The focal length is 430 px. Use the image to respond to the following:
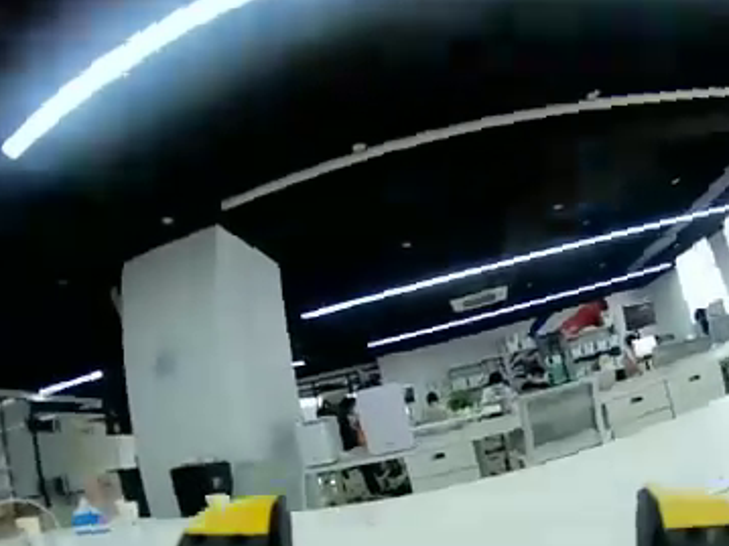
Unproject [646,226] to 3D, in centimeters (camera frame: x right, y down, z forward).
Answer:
(298.8, -55.4, 385.4)

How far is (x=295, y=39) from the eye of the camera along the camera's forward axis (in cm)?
204.5

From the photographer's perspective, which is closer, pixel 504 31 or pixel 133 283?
pixel 504 31

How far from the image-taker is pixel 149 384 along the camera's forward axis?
228.9cm

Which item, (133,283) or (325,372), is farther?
(325,372)

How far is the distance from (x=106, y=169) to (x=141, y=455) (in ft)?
6.095

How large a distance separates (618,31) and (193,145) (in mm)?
2809

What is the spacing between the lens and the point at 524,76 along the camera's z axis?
8.013ft

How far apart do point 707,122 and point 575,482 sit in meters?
3.793

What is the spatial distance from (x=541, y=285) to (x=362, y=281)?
1.909 m

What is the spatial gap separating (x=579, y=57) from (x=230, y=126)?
7.459 ft

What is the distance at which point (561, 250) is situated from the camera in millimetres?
4093

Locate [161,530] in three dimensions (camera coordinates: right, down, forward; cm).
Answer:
(-46.9, 52.4, 72.0)

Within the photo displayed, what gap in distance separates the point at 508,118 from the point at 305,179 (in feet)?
4.973

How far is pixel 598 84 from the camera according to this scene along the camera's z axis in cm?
248.6

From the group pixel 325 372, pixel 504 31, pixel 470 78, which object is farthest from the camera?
pixel 325 372

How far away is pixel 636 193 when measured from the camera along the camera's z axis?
11.668 ft

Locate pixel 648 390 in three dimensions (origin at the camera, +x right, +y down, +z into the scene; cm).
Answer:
(159.3, 67.1, 197.4)

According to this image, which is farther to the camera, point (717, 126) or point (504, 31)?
point (717, 126)

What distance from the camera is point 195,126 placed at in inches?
96.80

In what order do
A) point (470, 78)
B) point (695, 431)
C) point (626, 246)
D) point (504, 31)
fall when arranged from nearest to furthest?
point (695, 431)
point (504, 31)
point (470, 78)
point (626, 246)

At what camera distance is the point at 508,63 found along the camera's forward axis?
7.685ft

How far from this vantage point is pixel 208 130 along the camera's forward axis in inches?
99.07
